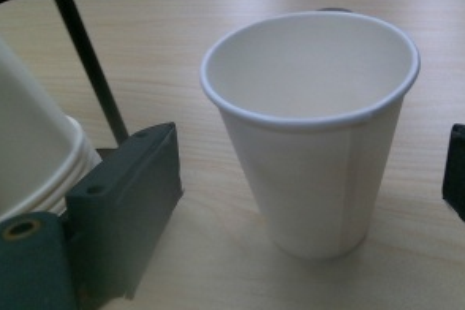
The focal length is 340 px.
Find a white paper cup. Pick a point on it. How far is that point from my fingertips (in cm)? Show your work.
Where the fingertips would meet: pixel (307, 146), depth ~ 11.2 cm
White paper cup: pixel (307, 76), depth ~ 15.3 cm
Ahead = object depth - fingertip depth = 15.3 - 11.2 = 4.1 cm
Right of the fingertips ~ 0.3 cm
Down from the fingertips ~ -2.8 cm
Straight-line distance = sqrt(ahead**2 + right**2 + down**2) = sqrt(4.1**2 + 0.3**2 + (-2.8)**2) = 5.0 cm
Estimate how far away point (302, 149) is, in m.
0.10
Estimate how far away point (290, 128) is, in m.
0.10
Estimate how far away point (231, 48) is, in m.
0.13
